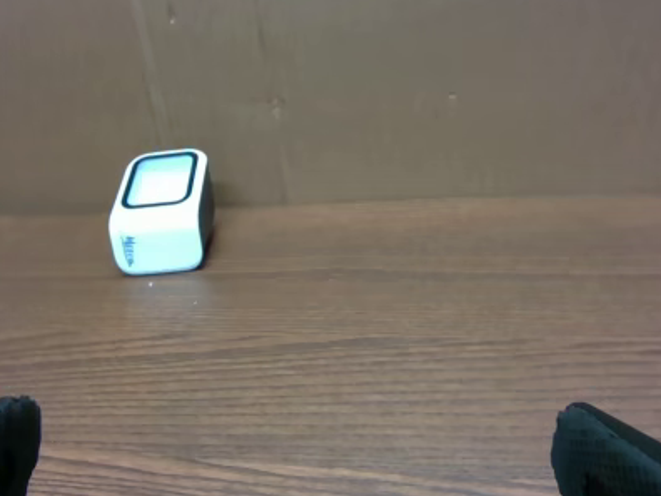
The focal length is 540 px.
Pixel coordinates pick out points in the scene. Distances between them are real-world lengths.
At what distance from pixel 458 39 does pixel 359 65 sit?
10.1 centimetres

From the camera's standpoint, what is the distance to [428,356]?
389 millimetres

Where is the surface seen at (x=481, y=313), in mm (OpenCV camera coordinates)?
(116, 50, 429)

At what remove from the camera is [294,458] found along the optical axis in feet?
1.048

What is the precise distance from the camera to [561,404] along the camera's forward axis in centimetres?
34.0

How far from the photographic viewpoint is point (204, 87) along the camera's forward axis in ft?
1.978

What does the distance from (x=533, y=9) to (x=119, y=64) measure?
17.57 inches

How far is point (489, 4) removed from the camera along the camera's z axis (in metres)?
0.521

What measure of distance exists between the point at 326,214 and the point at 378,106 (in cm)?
13.2

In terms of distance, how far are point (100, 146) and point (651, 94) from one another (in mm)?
614

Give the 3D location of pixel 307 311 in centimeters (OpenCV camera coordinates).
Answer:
(-1.9, 5.2, 45.2)

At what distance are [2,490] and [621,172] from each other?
0.623 meters

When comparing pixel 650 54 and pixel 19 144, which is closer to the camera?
pixel 650 54

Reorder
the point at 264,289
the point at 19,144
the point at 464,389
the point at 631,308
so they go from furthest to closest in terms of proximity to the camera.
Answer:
1. the point at 19,144
2. the point at 264,289
3. the point at 631,308
4. the point at 464,389

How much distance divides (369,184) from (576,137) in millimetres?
221

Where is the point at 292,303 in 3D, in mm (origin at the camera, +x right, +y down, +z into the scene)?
(-33, 47, 464)

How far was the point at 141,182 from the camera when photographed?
0.543 meters

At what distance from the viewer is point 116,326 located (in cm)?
45.7

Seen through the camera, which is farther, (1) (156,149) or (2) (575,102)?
(1) (156,149)

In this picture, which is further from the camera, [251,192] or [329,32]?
[251,192]

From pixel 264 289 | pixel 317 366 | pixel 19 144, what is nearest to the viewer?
pixel 317 366

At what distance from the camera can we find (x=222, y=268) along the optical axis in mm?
530

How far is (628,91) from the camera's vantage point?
0.541 meters
